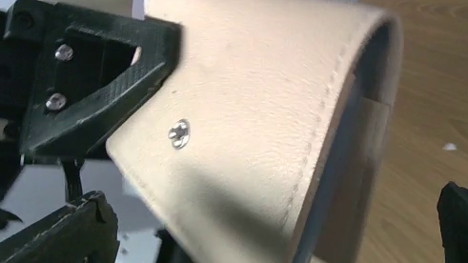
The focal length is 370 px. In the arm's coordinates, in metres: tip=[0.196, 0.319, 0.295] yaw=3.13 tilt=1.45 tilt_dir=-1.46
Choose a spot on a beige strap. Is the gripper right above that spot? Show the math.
Beige strap: pixel (273, 63)
Where the gripper would land: (277, 211)
Offset right in the image ≈ 0.024 m
Offset up in the image ≈ 0.017 m
Image right, in the arm's axes = (cos(yaw), sin(yaw)) = (cos(3.13), sin(3.13)) = (-1.000, 0.012)
Image up, in the arm's axes = (-sin(yaw), cos(yaw)) = (-0.012, -1.000)
Move = offset right × image right + offset up × image up = 0.024 × (-1.000, 0.012) + 0.017 × (-0.012, -1.000) = (-0.024, -0.017) m
New position = tip + move = (0.196, 0.319) + (-0.024, -0.017) = (0.172, 0.302) m
Distance to move = √((-0.024)² + (-0.017)²) = 0.029 m
Lined up (within 0.02 m)? 0.029 ≥ 0.02, so no
